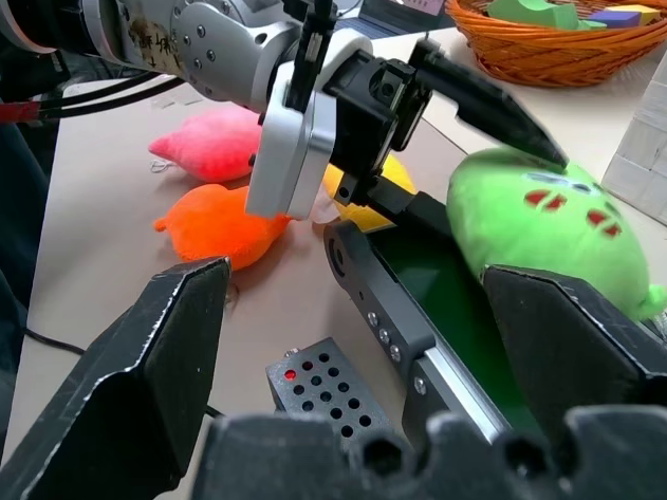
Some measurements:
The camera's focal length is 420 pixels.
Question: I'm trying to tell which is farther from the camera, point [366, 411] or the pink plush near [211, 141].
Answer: the pink plush near [211, 141]

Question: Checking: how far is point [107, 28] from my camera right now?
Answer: roughly 22.0cm

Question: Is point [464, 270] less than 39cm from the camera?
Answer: yes

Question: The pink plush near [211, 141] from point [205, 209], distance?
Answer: roughly 8.7cm

